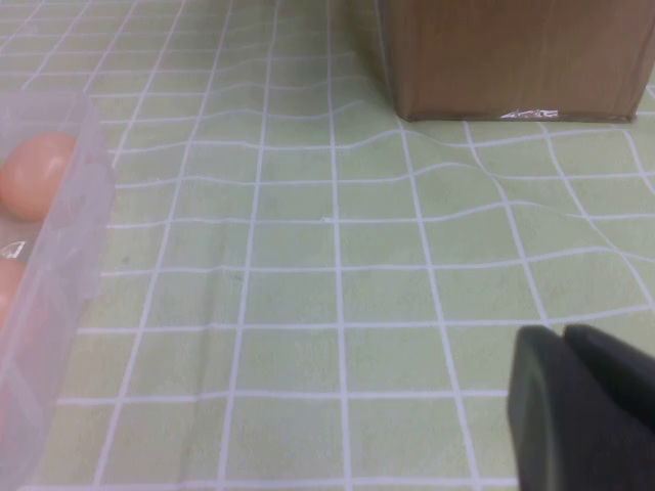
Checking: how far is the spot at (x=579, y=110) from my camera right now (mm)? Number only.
413
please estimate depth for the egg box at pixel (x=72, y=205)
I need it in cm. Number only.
29.4
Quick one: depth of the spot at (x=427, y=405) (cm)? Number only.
25.9
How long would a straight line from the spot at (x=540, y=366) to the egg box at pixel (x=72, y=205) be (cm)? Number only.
25.2
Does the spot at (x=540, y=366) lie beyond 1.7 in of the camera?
Yes
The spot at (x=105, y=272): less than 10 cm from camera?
No
